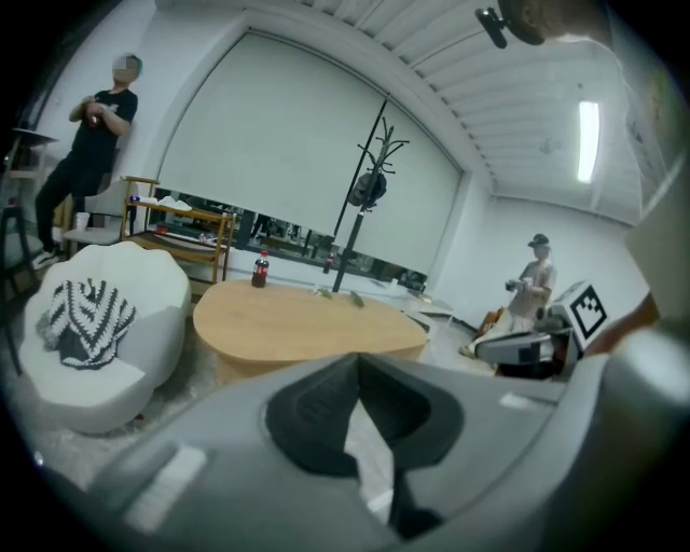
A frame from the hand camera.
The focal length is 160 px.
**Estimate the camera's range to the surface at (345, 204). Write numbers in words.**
Five feet.

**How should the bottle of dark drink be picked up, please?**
Grip it gently around the middle and keep it upright so that it doesn't tip or spill.

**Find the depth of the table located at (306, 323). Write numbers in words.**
Two feet.

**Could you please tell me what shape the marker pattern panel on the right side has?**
The panel with the black and white pattern is roughly square.

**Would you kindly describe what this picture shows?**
A fisheye view of a white-walled room with a wooden table, a pale scalloped seat, a coat stand, large blinds and two people standing in the background.

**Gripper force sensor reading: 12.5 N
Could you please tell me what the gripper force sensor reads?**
It reads 12.5 N.

